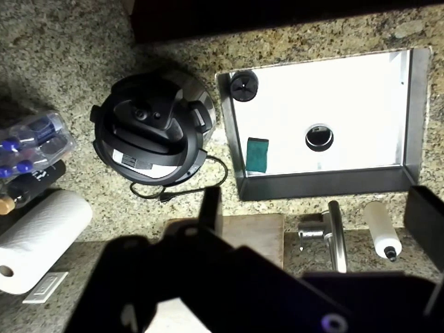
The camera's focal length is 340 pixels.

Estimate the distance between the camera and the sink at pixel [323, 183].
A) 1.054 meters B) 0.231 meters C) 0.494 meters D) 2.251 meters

A

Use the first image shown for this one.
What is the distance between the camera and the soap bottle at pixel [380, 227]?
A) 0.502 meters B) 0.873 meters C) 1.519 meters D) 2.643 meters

B

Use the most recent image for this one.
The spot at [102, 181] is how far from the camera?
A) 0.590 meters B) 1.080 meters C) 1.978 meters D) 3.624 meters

B

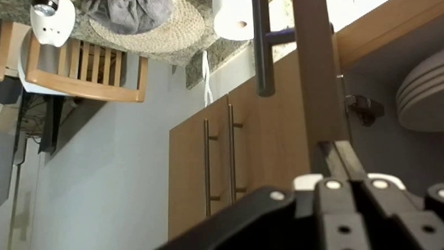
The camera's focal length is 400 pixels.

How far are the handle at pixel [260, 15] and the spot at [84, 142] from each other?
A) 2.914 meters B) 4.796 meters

A

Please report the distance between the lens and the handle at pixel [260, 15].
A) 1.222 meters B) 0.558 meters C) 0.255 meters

C

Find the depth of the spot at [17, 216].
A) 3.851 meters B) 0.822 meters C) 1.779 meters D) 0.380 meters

A

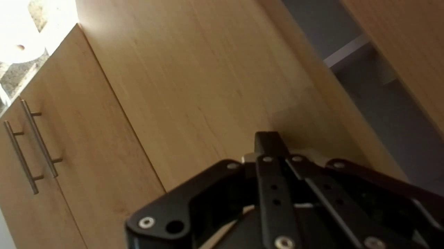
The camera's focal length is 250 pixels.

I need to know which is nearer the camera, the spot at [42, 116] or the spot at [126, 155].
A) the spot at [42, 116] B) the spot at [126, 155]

B

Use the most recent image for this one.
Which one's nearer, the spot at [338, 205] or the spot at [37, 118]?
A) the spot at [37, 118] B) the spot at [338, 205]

B

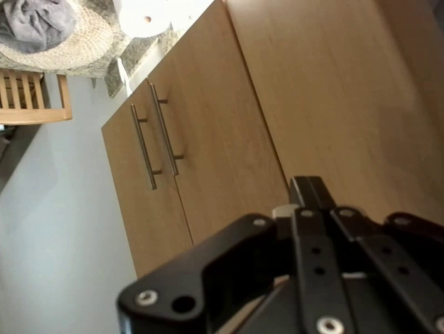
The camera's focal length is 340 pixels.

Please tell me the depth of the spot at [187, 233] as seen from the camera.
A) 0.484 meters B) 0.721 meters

B

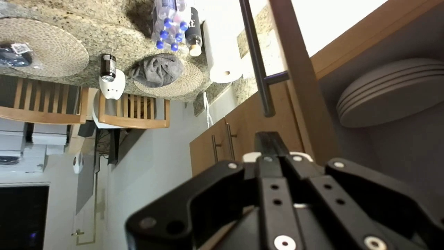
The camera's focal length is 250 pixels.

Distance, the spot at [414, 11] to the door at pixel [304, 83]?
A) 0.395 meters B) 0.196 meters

A

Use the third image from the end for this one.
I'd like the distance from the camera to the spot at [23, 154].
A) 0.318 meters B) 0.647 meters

B

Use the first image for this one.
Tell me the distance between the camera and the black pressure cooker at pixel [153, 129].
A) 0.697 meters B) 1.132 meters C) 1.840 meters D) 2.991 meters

A

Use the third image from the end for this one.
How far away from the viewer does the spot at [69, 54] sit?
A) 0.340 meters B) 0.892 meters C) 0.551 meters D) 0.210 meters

C

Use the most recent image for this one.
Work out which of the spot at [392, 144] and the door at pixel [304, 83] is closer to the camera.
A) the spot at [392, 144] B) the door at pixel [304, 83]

B

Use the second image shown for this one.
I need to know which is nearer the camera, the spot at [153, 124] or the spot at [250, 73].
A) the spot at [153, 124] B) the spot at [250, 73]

B

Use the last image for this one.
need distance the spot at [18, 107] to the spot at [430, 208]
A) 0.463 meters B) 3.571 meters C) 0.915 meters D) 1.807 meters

D

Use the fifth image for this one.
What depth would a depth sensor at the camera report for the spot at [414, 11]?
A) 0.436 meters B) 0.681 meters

A

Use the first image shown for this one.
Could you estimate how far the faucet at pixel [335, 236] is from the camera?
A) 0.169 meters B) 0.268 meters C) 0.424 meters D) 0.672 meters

D

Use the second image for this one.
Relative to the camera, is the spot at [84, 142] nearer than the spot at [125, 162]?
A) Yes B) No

B

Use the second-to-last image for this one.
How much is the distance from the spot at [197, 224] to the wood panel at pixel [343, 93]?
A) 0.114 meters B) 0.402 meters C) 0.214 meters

B

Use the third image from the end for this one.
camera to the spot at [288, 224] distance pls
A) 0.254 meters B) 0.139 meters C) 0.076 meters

C

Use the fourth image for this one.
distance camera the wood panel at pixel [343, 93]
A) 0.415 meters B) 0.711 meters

A

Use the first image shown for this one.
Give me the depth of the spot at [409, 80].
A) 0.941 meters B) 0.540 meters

A

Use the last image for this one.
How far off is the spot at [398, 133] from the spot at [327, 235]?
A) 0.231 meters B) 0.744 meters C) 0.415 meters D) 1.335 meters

B

